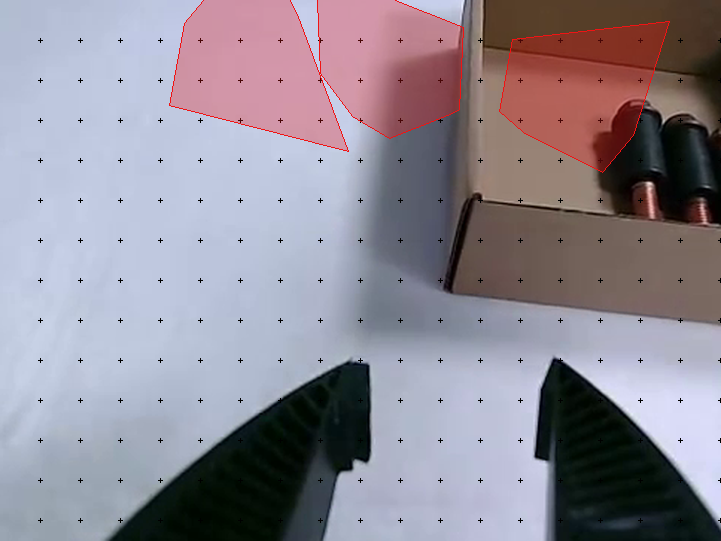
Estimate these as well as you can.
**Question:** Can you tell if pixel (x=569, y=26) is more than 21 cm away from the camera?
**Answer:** yes

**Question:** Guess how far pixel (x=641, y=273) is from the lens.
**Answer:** I'd estimate 22.7 cm.

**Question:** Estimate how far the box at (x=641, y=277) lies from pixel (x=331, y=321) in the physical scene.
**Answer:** It's about 11.0 cm.

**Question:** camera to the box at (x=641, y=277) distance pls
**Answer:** It's 22.9 cm away.

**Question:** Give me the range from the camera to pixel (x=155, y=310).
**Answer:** Depth: 24.0 cm.

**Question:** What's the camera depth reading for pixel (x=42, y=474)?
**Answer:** It's about 20.2 cm away.

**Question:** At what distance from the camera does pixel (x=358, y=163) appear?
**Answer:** Pixel (x=358, y=163) sits about 29.2 cm away.

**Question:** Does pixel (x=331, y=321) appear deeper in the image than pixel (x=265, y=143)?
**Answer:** no

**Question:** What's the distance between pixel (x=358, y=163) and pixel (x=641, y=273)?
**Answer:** Roughly 12.7 cm in a straight line.

